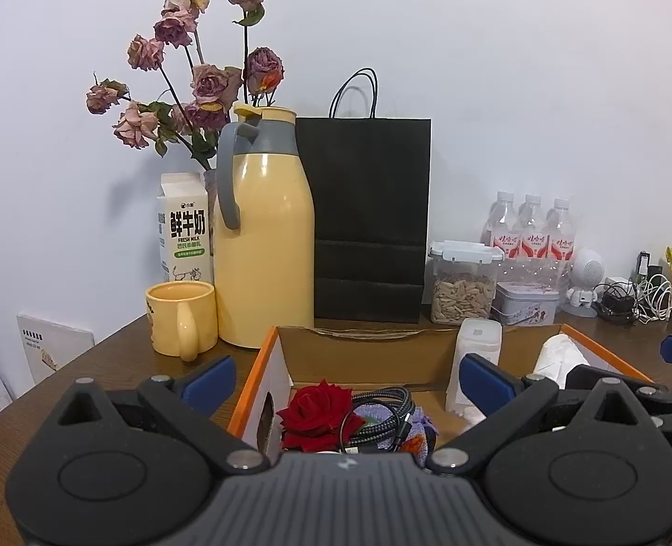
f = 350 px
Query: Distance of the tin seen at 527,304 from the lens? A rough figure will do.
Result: 52 centimeters
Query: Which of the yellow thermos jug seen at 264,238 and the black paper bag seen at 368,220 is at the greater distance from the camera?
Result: the black paper bag
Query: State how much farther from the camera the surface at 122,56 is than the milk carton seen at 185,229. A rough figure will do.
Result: 10 centimeters
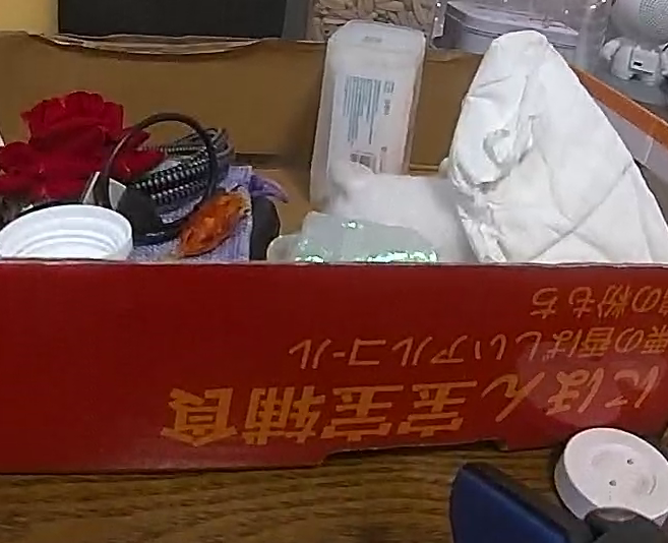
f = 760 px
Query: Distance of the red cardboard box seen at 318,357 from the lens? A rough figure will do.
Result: 19 centimeters
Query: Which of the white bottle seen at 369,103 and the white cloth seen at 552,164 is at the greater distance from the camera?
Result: the white bottle
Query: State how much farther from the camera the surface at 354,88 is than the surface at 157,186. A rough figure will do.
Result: 7 centimeters
